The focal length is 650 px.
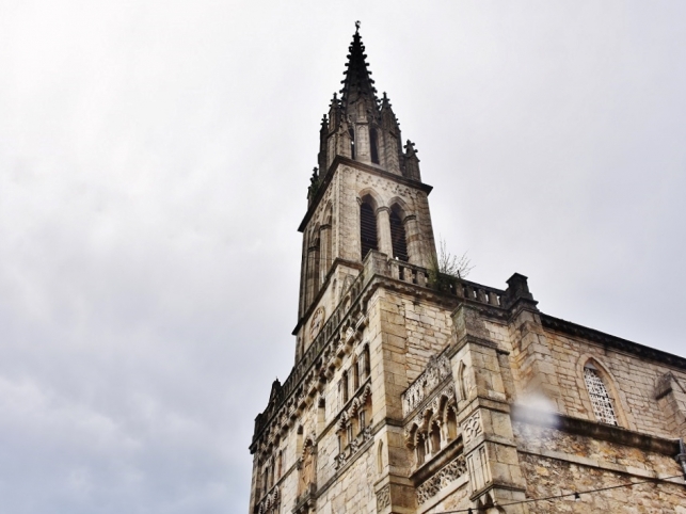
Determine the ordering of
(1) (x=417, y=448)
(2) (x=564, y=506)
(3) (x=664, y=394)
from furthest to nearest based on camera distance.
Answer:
(3) (x=664, y=394) > (1) (x=417, y=448) > (2) (x=564, y=506)

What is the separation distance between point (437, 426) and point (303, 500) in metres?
7.22

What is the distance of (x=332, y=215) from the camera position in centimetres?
2983

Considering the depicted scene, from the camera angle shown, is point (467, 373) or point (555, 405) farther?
point (555, 405)

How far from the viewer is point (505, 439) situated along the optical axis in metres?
12.5

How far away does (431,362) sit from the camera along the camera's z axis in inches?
625

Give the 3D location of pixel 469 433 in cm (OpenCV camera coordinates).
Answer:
(251, 348, 1285)

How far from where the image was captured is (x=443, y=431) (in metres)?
14.1

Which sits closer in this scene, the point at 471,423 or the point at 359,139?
the point at 471,423

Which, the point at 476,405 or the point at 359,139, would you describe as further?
the point at 359,139

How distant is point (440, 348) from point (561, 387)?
3621 millimetres

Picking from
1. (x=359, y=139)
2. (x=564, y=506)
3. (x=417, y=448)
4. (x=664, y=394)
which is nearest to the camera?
(x=564, y=506)

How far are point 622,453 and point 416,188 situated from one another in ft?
64.0

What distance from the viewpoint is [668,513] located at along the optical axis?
13590 millimetres

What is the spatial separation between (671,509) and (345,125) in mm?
24781

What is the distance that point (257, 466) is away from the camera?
1043 inches

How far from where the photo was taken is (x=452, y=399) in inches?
549

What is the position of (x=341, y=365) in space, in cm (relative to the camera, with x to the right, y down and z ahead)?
(-3, 344, 2066)

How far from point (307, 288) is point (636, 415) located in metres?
14.8

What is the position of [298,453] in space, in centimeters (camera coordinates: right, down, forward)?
(-152, 668, 2207)

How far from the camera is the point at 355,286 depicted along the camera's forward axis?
20.7 meters

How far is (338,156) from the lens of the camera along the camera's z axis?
3069cm

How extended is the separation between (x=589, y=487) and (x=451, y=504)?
9.04 ft
